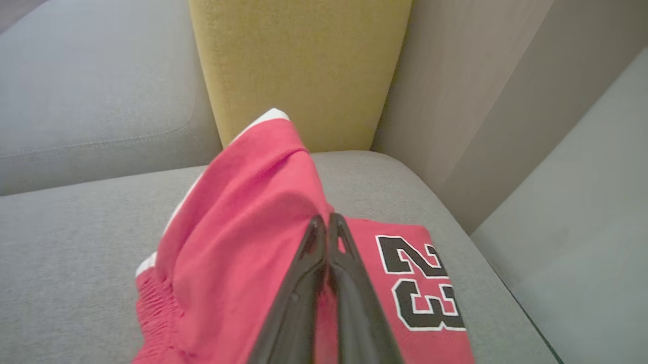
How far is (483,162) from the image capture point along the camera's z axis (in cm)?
35.9

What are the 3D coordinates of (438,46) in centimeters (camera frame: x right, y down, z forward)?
(16.8, -23.0, 36.2)

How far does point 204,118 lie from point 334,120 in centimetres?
25.0

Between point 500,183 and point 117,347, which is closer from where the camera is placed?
point 117,347

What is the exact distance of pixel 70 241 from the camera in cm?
24.0

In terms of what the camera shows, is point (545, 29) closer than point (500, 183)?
Yes

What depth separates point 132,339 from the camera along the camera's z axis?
189 millimetres

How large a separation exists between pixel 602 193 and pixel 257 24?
0.495 m

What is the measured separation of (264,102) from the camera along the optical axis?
370mm

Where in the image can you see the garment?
(242, 242)

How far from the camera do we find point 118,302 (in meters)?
0.206

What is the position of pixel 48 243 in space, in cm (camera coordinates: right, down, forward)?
(-27.8, 4.2, 23.7)

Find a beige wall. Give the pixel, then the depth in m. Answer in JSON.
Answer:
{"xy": [455, 100], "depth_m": 0.356}

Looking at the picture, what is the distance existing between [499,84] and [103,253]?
472mm

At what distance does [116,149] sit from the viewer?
1.333ft

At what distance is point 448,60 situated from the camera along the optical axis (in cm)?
35.3

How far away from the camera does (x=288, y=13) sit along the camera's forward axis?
294mm

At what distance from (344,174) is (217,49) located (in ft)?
0.780

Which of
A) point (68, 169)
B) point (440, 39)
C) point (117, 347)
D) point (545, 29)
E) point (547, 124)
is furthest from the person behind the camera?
point (68, 169)
